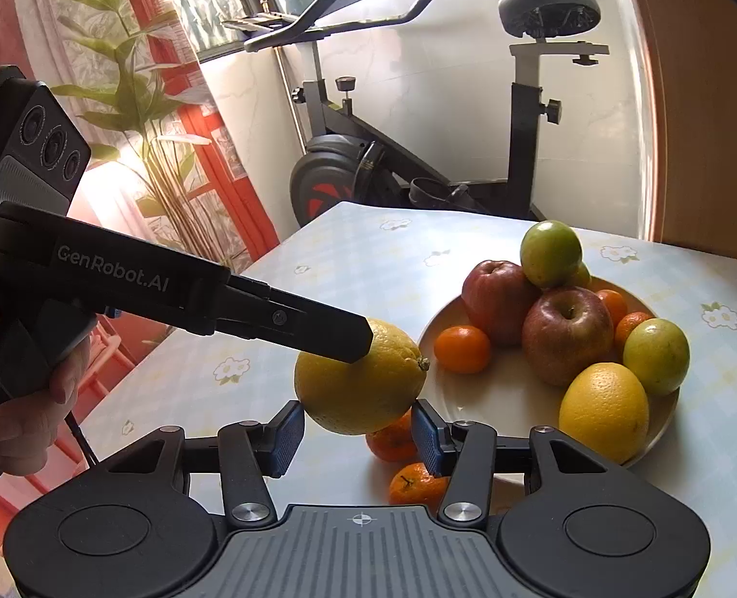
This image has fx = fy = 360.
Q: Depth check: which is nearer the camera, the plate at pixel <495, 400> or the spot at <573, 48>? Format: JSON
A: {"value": "plate at pixel <495, 400>"}
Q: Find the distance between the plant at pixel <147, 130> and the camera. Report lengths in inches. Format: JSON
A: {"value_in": 24.4}
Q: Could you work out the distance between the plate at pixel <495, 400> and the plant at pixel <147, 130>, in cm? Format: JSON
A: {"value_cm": 82.2}
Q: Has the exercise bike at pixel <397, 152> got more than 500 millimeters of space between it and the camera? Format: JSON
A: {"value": true}
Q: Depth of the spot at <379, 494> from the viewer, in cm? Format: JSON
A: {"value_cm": 20.4}
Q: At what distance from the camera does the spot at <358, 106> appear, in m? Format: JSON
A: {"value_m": 1.153}
